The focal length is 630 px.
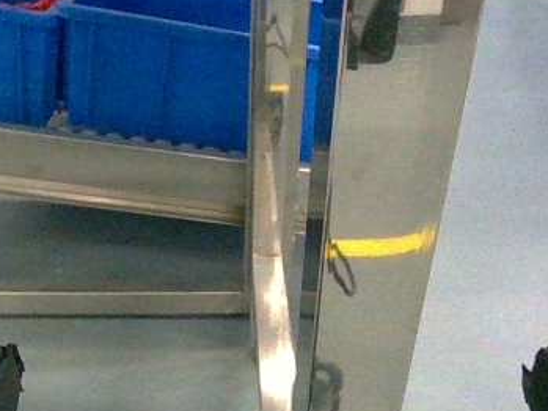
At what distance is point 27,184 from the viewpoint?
86.0cm

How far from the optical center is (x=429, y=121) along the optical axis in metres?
0.194

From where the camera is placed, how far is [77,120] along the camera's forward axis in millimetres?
874

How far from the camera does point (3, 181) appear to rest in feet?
2.800

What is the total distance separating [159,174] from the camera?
0.873 m

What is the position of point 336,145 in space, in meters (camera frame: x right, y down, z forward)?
(0.019, -0.019, 0.199)

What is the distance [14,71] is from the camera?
32.46 inches

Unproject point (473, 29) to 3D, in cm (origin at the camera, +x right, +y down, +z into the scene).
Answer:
(5.6, -5.0, 18.6)

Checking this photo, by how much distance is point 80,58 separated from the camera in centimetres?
82.6

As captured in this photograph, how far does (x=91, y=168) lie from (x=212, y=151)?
17.1 centimetres

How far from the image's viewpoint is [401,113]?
193mm

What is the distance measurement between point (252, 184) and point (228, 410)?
0.305 metres

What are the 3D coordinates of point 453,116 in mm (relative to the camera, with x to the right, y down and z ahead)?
(53, -26, 193)

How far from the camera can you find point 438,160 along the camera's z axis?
0.659 feet
